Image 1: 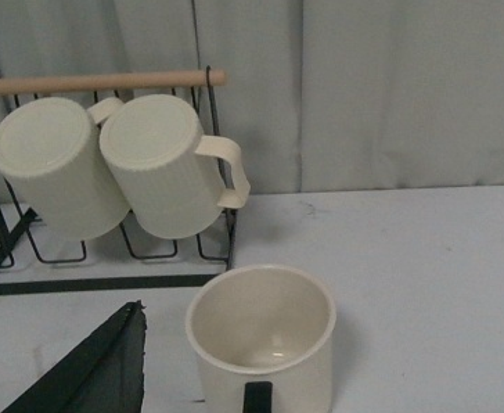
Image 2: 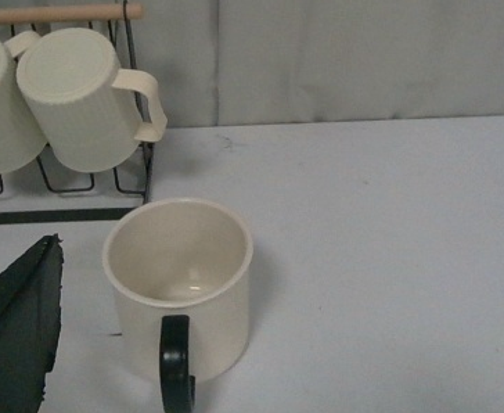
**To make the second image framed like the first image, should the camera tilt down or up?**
up

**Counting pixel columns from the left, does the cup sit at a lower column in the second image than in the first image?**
yes

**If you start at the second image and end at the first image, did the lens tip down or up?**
up

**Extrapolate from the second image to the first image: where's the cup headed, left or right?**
right

